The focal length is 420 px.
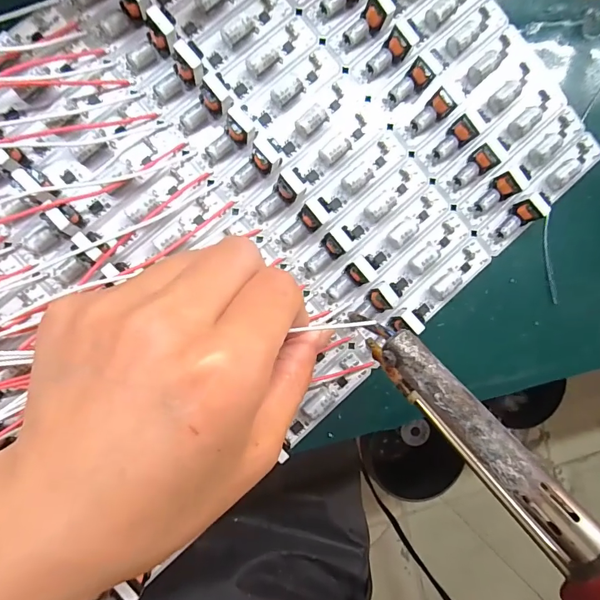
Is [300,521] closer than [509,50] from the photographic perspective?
No

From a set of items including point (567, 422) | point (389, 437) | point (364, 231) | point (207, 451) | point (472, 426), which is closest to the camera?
point (207, 451)

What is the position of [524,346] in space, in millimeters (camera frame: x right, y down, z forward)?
(106, 23, 194)

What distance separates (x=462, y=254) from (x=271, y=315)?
11.2 cm

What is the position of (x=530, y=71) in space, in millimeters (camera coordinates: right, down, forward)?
(106, -104, 199)

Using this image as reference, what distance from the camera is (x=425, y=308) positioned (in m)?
0.185

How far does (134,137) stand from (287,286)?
9.6 cm

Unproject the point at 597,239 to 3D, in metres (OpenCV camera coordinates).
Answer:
(0.143, -0.028, 0.201)

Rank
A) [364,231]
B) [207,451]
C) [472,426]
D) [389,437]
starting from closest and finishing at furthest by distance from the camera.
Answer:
[207,451], [472,426], [364,231], [389,437]

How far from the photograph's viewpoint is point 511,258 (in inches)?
7.71

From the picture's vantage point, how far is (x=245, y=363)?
0.101m

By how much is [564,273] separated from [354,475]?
0.958 feet

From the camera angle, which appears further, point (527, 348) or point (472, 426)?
point (527, 348)

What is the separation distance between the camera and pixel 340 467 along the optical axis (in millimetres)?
408

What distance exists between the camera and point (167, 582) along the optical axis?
0.270 metres

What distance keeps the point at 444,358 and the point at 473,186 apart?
0.079 meters

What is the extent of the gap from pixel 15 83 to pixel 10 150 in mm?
26

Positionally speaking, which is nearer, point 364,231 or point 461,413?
point 461,413

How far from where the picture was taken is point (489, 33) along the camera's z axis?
19.6cm

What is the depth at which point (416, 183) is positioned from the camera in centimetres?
18.9

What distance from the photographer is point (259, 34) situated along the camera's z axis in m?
0.182

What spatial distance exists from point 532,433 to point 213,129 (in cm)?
109.0

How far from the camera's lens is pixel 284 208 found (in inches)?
7.09
